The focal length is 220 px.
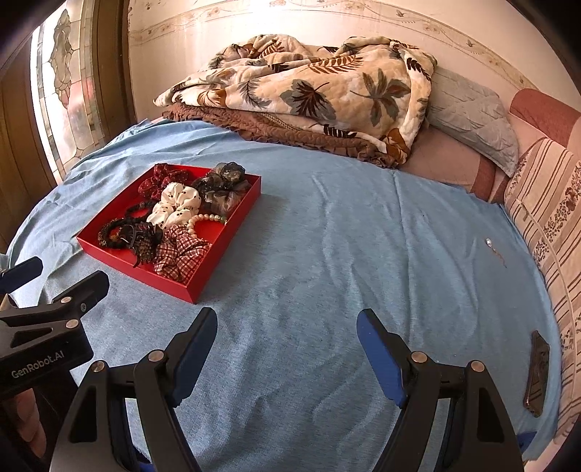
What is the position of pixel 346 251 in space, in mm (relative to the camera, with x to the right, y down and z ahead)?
(84, 0, 310)

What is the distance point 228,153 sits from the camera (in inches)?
19.03

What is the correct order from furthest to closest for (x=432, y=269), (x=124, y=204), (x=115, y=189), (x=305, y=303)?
1. (x=115, y=189)
2. (x=124, y=204)
3. (x=432, y=269)
4. (x=305, y=303)

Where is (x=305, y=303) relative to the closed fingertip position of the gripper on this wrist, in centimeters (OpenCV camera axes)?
(2.1, 2.3, 11.8)

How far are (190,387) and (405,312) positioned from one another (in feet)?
0.843

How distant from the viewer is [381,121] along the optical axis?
0.468 meters

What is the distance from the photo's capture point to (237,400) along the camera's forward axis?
165mm

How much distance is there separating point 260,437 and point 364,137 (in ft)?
2.063

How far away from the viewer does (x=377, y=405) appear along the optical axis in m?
0.166

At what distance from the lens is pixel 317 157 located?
514 millimetres

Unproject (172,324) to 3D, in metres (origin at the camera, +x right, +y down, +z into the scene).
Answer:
(-0.124, 0.079, 0.210)

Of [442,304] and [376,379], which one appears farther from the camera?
[442,304]

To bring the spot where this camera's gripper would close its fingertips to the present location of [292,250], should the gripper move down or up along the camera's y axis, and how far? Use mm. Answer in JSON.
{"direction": "up", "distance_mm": 37}

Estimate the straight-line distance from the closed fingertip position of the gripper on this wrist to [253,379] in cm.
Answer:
10.3

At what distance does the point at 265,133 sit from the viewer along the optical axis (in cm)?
56.2

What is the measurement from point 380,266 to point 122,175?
0.576 metres

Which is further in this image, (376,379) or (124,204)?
(124,204)

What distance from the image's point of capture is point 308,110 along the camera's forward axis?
1.535ft

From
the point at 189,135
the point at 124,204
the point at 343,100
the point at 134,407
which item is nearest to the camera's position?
the point at 134,407

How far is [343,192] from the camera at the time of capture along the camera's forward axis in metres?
0.411

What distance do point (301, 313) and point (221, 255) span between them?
0.126m

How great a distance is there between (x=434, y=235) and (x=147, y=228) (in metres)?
0.463

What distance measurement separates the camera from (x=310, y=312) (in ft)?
0.784

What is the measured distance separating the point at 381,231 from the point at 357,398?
0.260 meters

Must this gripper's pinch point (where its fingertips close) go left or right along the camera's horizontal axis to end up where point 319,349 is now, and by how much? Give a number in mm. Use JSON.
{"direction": "right", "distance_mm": 32}

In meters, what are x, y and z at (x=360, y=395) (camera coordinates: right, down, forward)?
(0.071, 0.140, 0.175)
